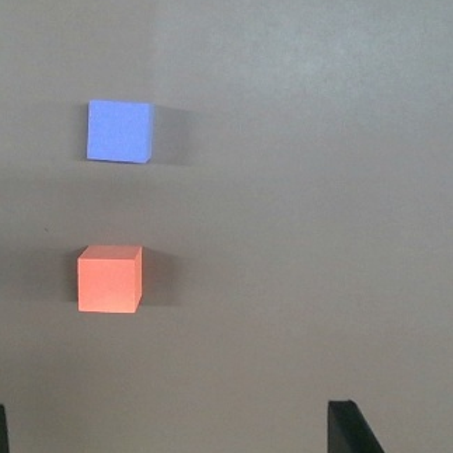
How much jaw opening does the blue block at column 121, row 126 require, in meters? ~0.064 meters
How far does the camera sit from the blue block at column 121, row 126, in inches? ~21.7 inches
